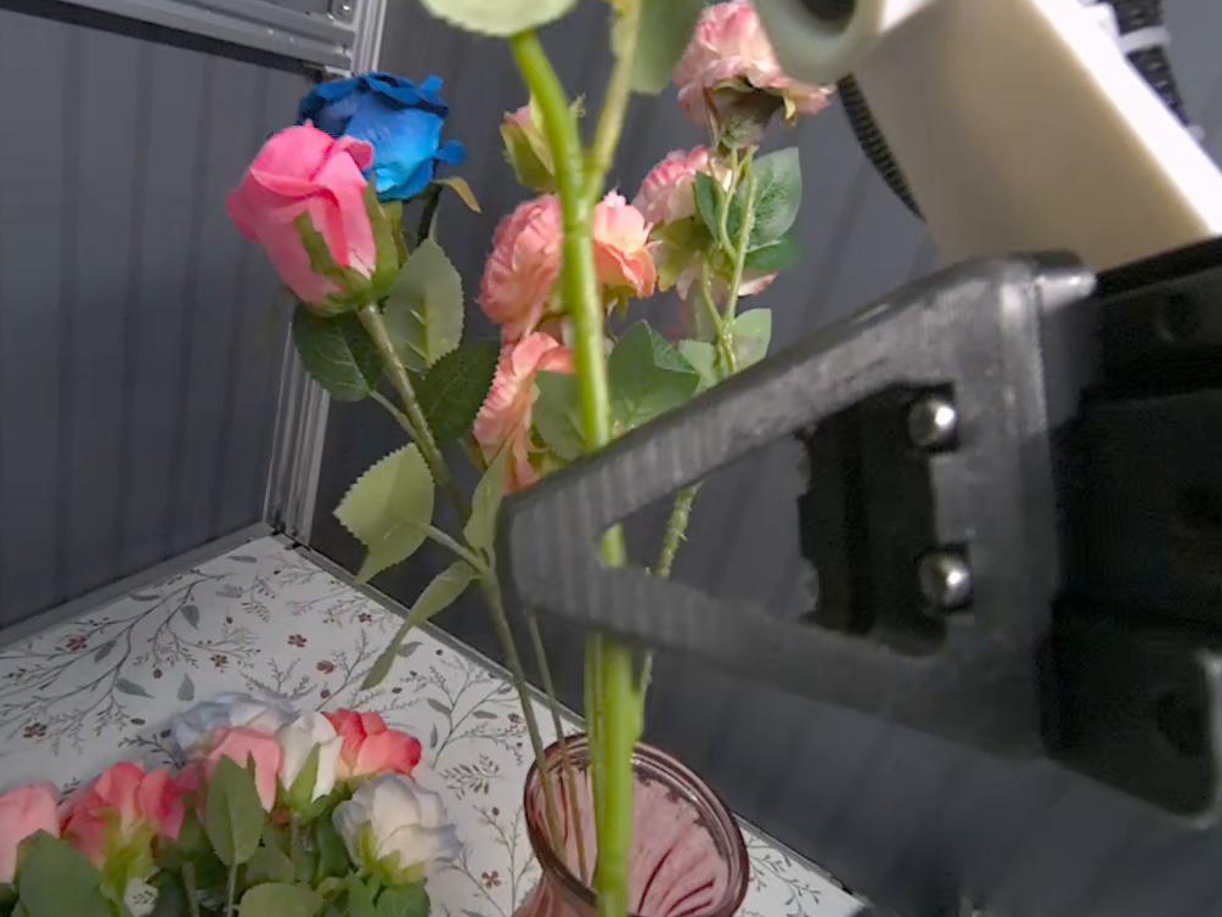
Query: quick one: does the pink rose at pixel 0,825 move right or left to get to the white rose at pixel 398,830?
Result: Right
Query: Considering the gripper fingers open to 3 centimetres, is the white rose at pixel 398,830 too wide to fit between them?
Result: Yes
